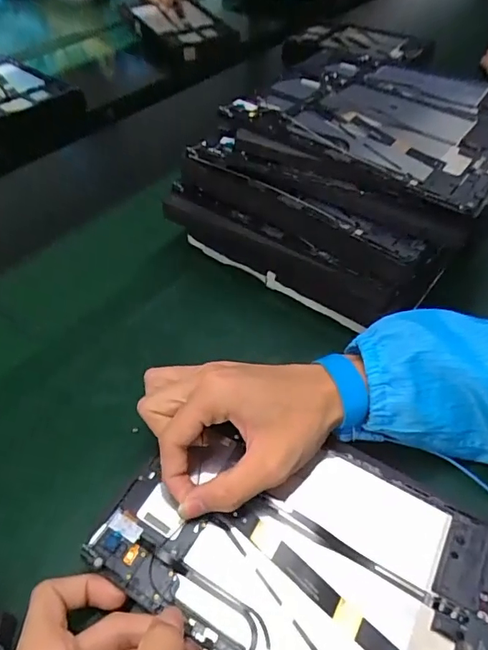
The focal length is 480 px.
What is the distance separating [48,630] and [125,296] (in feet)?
0.95

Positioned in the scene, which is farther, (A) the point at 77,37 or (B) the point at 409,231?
(A) the point at 77,37

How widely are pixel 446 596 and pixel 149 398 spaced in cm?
22.3

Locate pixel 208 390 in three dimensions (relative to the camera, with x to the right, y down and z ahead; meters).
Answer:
(-0.023, 0.043, 0.309)

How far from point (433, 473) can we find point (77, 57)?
1302 mm

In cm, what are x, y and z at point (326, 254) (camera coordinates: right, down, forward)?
(7.0, -6.0, 40.4)

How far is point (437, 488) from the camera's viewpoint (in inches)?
14.27

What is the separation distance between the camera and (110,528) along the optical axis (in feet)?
1.03

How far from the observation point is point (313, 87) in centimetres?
47.1

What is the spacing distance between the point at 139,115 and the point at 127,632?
0.69m

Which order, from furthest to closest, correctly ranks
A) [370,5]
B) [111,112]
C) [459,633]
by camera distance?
[370,5] > [111,112] > [459,633]

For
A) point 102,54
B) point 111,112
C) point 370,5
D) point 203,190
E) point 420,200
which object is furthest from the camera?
point 102,54

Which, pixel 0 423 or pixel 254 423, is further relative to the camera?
pixel 0 423

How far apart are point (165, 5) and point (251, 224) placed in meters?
0.77

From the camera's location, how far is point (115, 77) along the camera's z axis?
4.488 ft

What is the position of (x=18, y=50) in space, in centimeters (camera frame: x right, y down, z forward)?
(-58.6, -71.5, 122.8)

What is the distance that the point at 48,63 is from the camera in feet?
4.09

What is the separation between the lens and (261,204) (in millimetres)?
423

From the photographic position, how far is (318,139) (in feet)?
1.33

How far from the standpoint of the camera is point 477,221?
358mm

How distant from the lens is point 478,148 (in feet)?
1.32

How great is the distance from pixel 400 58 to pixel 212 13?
0.40m

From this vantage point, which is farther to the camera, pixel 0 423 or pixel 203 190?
pixel 203 190
